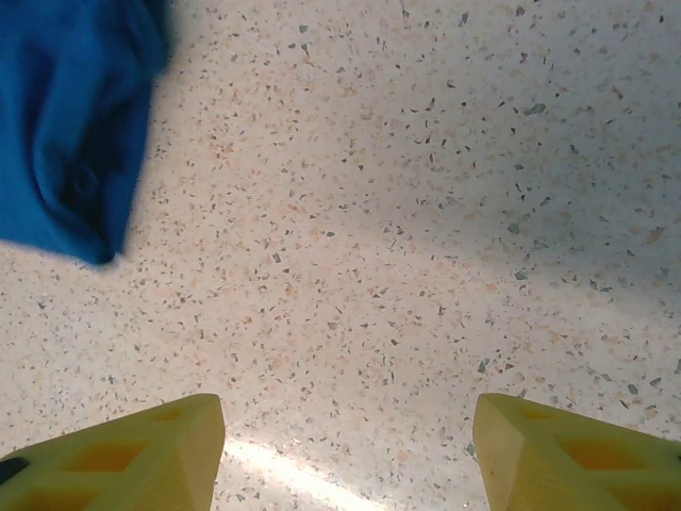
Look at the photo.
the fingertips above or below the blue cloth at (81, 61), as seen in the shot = Below.
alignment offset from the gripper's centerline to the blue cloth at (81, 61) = 13.1 cm to the left and 7.0 cm up.
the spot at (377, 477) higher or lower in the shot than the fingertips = Lower.
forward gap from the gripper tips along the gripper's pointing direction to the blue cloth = 15.7 cm.
